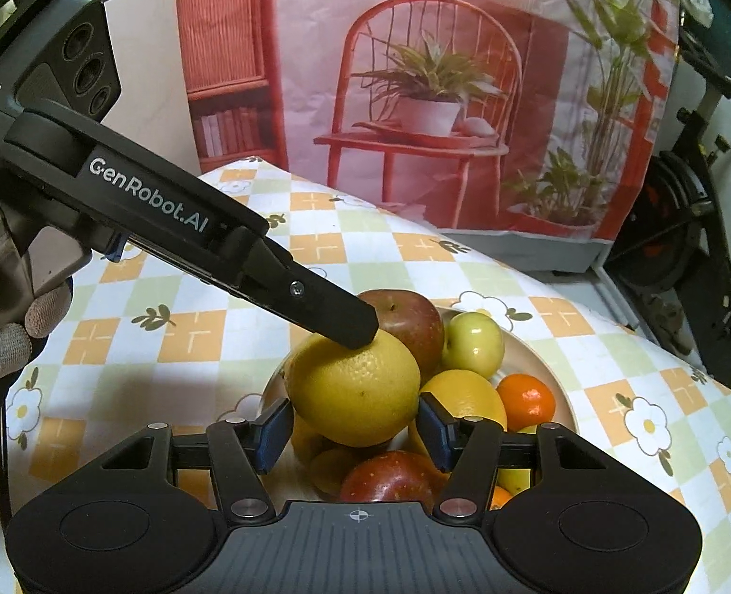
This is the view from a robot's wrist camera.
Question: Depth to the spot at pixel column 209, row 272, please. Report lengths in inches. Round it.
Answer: Roughly 3 in.

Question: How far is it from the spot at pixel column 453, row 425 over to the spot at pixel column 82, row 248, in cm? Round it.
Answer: Roughly 14 cm.

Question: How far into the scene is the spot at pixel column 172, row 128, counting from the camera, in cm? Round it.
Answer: Roughly 92 cm.

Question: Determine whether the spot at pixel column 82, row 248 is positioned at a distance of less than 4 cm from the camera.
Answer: No.

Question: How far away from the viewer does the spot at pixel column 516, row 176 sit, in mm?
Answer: Roughly 828 mm.

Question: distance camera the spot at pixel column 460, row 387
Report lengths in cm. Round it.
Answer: Roughly 17 cm.

